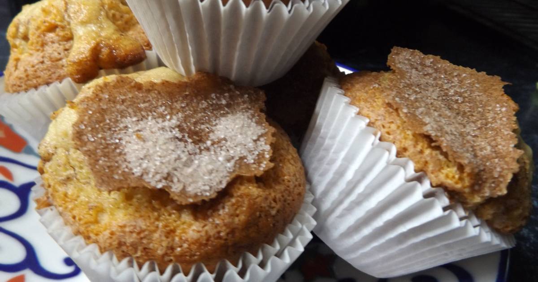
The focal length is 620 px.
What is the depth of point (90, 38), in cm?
18.9
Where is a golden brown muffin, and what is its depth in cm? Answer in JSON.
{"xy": [156, 207], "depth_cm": 15.4}
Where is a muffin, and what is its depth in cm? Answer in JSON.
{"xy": [170, 168], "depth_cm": 15.2}
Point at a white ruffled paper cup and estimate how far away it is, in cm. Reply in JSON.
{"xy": [381, 198], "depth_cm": 16.6}
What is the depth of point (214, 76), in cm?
17.9
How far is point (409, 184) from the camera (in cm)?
15.7
